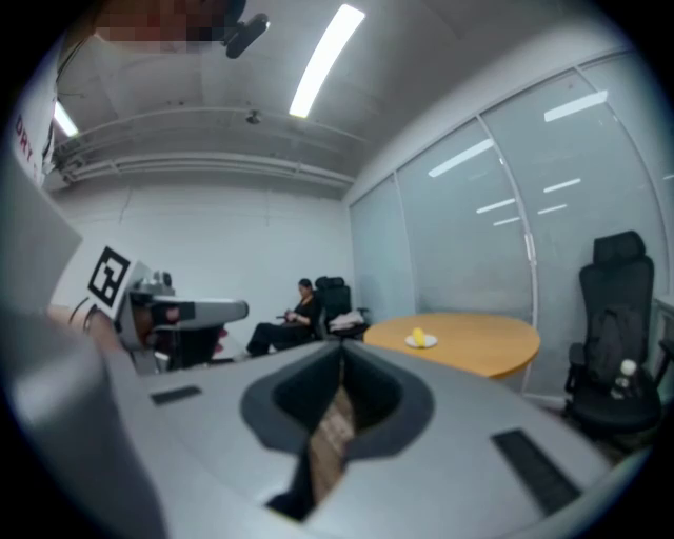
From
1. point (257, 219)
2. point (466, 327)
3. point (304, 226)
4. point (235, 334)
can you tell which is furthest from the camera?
point (304, 226)

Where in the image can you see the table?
(484, 342)

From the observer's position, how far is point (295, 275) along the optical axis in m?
2.409

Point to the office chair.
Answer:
(616, 337)

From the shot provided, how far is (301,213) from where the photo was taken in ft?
8.591

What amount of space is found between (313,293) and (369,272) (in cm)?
88.0

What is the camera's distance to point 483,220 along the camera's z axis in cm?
96.4

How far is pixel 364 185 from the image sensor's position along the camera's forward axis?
2314mm

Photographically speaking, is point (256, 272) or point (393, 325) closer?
point (393, 325)

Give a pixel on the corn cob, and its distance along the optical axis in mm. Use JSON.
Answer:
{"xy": [419, 337], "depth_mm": 710}

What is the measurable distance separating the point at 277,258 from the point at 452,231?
7.401ft

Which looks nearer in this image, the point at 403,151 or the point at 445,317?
the point at 445,317

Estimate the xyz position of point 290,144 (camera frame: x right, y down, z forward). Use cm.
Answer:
(-90.0, -221.0, 240.5)

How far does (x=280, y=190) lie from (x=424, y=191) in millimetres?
2272

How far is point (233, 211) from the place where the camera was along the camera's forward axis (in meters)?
2.141

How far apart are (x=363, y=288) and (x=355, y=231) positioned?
0.965 metres

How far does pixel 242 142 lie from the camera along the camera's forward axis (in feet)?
6.760

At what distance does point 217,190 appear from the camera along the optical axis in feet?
6.757

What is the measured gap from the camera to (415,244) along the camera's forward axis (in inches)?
62.37

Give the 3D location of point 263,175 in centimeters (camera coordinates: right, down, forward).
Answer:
(-134.7, -161.6, 243.9)

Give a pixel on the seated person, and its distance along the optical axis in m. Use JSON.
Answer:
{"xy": [295, 312], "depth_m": 2.041}
